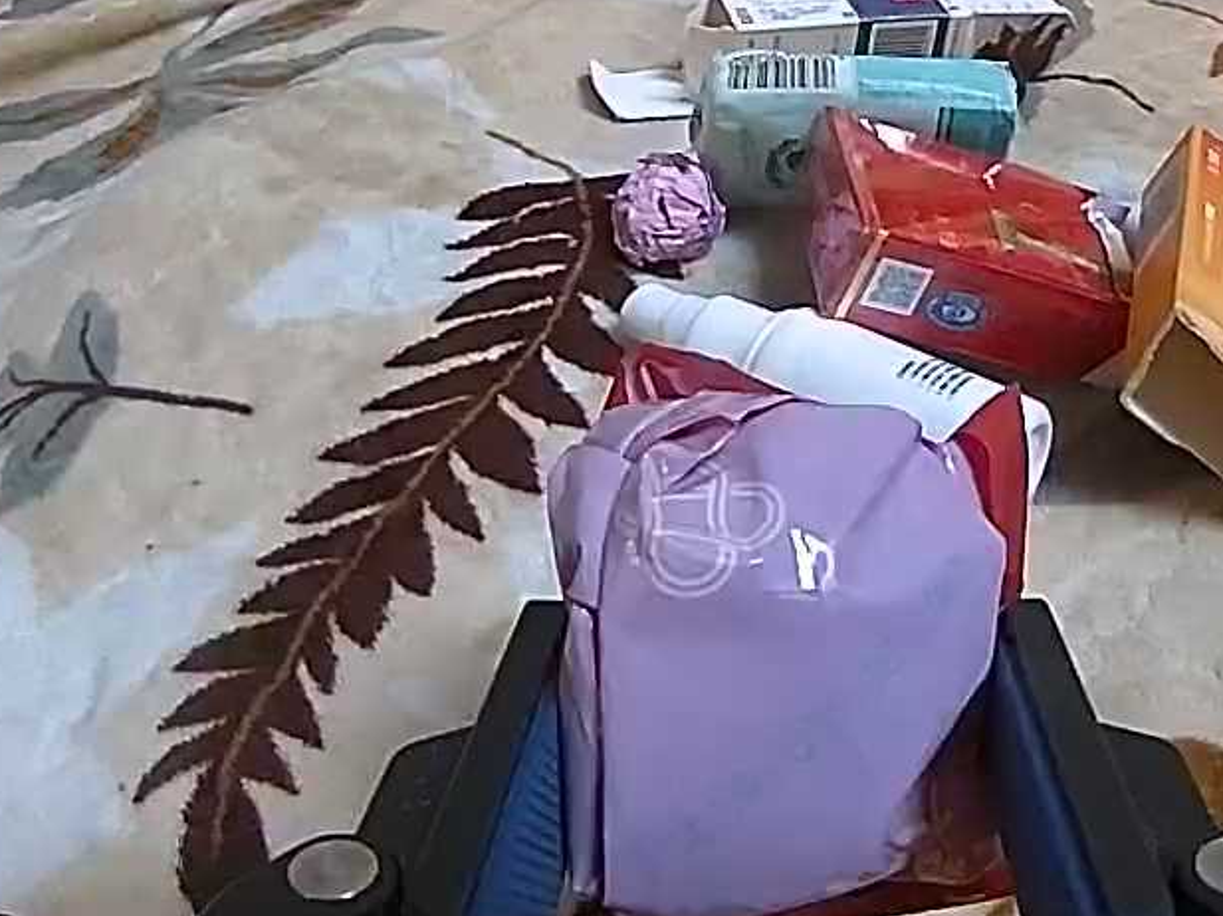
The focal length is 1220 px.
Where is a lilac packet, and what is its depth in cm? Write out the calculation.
Position in the image: (778, 570)
Edge pixels: (768, 393), (799, 904)
Apparent size = √((799 - 768)² + (904 - 393)²) = 512 px
Actual size ≈ 4.6 cm
Distance from the camera = focal length · actual size / apparent size = 1220 · 4.6 / 512 = 11.0 cm
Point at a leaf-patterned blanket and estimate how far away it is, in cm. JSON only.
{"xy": [62, 389], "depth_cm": 23.2}
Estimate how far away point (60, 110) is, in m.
0.367
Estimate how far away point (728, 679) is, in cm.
9.9
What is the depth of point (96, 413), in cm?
23.2
